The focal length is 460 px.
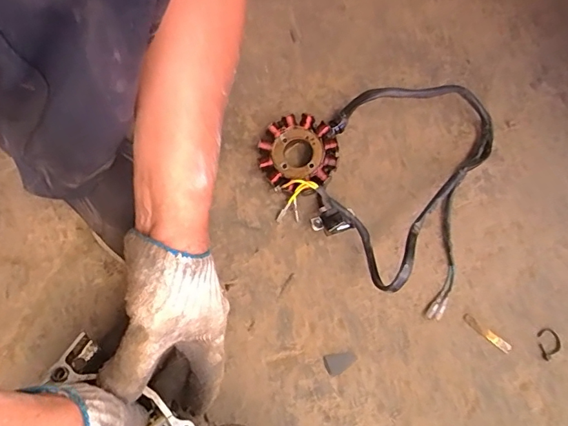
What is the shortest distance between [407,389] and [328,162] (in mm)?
237

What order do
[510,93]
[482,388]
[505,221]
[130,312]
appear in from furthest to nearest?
[510,93] → [505,221] → [482,388] → [130,312]

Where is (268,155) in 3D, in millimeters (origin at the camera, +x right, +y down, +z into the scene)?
(-16, -61, 490)

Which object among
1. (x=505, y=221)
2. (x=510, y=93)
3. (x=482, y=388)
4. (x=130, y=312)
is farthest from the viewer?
(x=510, y=93)

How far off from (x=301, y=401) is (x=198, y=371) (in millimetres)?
113

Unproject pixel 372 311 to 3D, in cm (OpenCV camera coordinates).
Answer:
(8.9, 10.0, 47.0)

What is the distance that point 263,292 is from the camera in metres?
0.47

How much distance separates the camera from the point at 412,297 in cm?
47.9

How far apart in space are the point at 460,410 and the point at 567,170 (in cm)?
30.6

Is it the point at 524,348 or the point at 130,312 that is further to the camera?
the point at 524,348

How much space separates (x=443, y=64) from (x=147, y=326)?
0.48m

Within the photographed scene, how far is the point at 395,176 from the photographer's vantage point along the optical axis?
52.4 cm

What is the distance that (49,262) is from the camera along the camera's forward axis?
18.35 inches

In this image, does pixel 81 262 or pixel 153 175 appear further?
pixel 81 262

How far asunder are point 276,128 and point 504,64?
0.32 meters

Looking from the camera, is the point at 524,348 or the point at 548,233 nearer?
the point at 524,348

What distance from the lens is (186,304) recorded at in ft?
1.11

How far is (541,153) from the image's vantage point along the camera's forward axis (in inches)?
21.51

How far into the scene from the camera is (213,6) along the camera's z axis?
1.016ft

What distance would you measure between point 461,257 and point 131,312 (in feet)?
1.13

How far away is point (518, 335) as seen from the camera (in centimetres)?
47.1

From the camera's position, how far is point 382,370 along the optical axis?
17.71 inches

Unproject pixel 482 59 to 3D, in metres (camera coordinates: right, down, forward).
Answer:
(0.255, -0.197, 0.597)
